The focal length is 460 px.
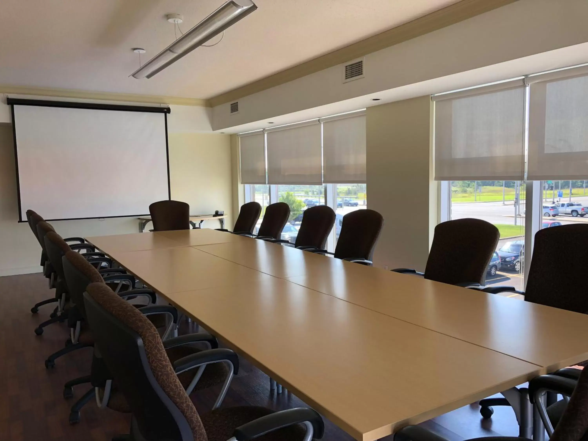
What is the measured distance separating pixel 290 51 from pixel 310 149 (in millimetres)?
2041

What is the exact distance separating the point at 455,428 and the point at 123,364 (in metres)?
2.05

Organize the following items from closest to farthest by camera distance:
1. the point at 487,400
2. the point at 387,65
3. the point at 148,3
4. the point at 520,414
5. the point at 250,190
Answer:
the point at 520,414 → the point at 487,400 → the point at 148,3 → the point at 387,65 → the point at 250,190

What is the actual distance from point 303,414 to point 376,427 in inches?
11.1

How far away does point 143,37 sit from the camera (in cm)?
443

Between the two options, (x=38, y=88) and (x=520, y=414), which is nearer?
(x=520, y=414)

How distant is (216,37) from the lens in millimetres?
4477

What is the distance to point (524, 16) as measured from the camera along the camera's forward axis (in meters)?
3.35

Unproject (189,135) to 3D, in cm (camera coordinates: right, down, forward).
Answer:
(-184, -151, 812)

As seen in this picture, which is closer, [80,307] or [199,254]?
[80,307]

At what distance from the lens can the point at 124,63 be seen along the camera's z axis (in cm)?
537

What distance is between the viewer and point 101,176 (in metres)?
7.09

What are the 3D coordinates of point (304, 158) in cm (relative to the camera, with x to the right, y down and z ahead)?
(16, -94, 698)

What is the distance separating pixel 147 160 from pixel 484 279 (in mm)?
6009

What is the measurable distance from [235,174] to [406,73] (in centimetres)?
487

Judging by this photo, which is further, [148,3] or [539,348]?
[148,3]

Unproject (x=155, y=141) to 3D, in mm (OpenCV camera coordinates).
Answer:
(-2251, -1284, 7484)

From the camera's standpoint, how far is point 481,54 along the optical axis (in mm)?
3662

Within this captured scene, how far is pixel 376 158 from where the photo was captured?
18.0 feet

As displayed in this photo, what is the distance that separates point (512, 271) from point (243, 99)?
4495 millimetres

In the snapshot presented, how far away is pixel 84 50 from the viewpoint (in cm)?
480

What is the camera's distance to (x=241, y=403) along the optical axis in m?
2.85

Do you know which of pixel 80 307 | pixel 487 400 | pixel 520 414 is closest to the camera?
pixel 520 414
